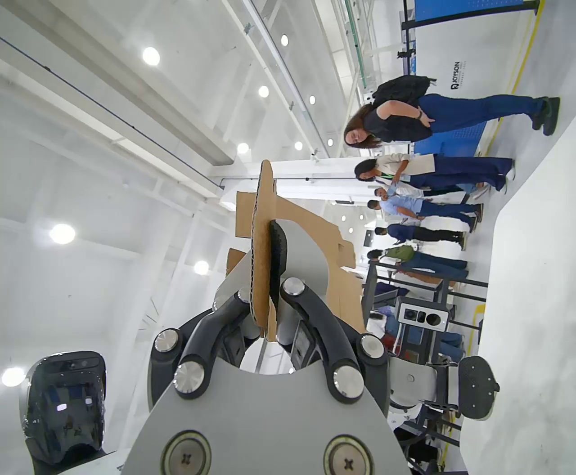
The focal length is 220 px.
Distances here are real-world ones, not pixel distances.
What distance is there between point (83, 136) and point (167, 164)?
1066 millimetres

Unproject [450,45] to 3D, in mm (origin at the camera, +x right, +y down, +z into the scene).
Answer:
(1959, -2072, 2086)

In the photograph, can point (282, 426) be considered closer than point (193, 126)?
Yes

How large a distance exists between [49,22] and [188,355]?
3879mm

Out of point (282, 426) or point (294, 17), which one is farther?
point (294, 17)

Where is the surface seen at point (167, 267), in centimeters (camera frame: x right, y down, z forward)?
(-182.5, 58.2, 376.8)

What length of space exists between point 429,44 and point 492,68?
78.5 centimetres

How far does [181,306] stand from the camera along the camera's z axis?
381.8 centimetres

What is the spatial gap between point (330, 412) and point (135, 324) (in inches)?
160.73

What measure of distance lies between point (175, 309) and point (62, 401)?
12.120 ft

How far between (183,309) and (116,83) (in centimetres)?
354.5

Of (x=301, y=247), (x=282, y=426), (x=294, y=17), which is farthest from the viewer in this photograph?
(x=294, y=17)

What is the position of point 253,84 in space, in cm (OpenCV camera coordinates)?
(-41.9, -311.3, 440.2)

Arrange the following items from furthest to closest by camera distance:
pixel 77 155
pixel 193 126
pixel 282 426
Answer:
1. pixel 193 126
2. pixel 77 155
3. pixel 282 426

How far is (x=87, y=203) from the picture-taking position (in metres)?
2.940

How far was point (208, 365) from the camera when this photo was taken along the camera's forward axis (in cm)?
6.4

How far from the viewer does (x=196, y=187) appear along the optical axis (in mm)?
3882

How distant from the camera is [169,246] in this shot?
3.774 metres

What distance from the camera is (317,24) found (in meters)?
4.320

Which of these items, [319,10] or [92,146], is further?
[319,10]

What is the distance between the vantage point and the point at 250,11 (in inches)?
132.87

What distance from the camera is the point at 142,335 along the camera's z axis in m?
3.432

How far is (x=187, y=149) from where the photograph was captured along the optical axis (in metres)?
3.814
